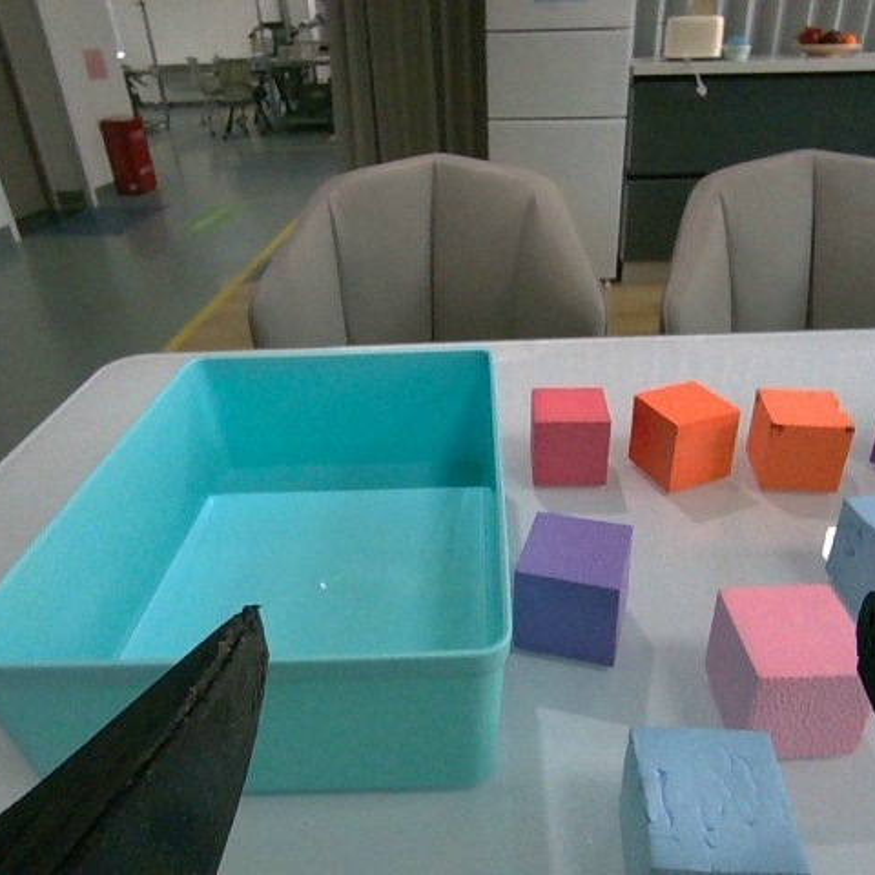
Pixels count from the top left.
Checking alignment with the blue block at <704, 793>: does the arm go left or right?
Answer: right
Tell me whether the blue block at <704, 793> is above or below the gripper axis in the wrist view, and how far. Report lengths in millimeters.
Answer: down by 185
How far forward of the tool tip is the blue block at <704, 793>, along the tool axis? Report lengths in millimeters. Just the number.
Answer: 97
